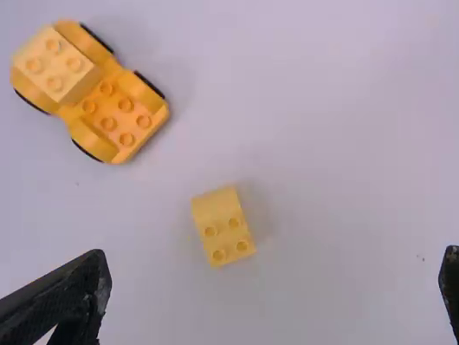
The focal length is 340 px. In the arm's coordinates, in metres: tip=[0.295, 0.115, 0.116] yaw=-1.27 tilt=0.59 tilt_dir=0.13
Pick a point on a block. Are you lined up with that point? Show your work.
Block: at (217, 212)
Spot straight below the gripper: (252, 217)
Offset right in the image: about -0.024 m
Offset up in the image: about 0.005 m
Image right, in the arm's axes = (cos(yaw), sin(yaw)) = (cos(-1.27), sin(-1.27)) = (0.296, -0.955)
Image up, in the arm's axes = (-sin(yaw), cos(yaw)) = (0.955, 0.296)
Move = offset right * image right + offset up * image up = -0.024 * (0.296, -0.955) + 0.005 * (0.955, 0.296) = (-0.002, 0.024) m
Target = tip + move = (0.295, 0.115) + (-0.002, 0.024) = (0.293, 0.139) m
Distance to move = sqrt((-0.002)^2 + 0.024^2) = 0.024 m
Lined up (within 0.02 m)? 0.024 >= 0.02, so no
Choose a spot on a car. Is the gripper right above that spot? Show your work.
Car: at (67, 74)
Spot straight below the gripper: (252, 217)
Offset right in the image: about -0.113 m
Offset up in the image: about 0.089 m
Image right, in the arm's axes = (cos(yaw), sin(yaw)) = (cos(-1.27), sin(-1.27)) = (0.296, -0.955)
Image up, in the arm's axes = (-sin(yaw), cos(yaw)) = (0.955, 0.296)
Move = offset right * image right + offset up * image up = -0.113 * (0.296, -0.955) + 0.089 * (0.955, 0.296) = (0.052, 0.134) m
Target = tip + move = (0.295, 0.115) + (0.052, 0.134) = (0.347, 0.249) m
Distance to move = sqrt(0.052^2 + 0.134^2) = 0.144 m
Lined up (within 0.02 m)? 0.144 >= 0.02, so no
